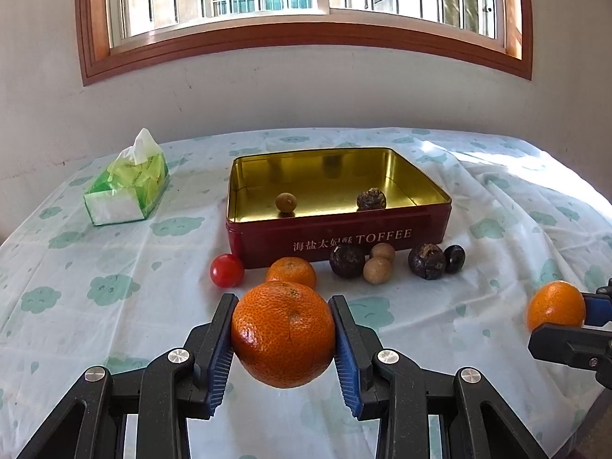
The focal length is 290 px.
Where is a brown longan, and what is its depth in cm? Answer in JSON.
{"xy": [285, 203], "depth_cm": 34.0}
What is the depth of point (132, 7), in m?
0.69
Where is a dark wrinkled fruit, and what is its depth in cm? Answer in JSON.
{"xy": [370, 200], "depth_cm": 33.1}
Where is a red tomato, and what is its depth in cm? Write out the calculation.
Location: (226, 270)
Edges: (209, 271), (244, 271)
Span in pixels = 244 − 209 = 35 px
True span ≈ 3.1 cm
Distance from the camera = focal length × true span ÷ span in pixels = 290 × 3.1 ÷ 35 = 25.7 cm
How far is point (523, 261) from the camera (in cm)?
24.0
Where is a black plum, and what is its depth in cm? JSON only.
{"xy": [454, 258], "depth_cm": 23.9}
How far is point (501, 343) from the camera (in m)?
0.17
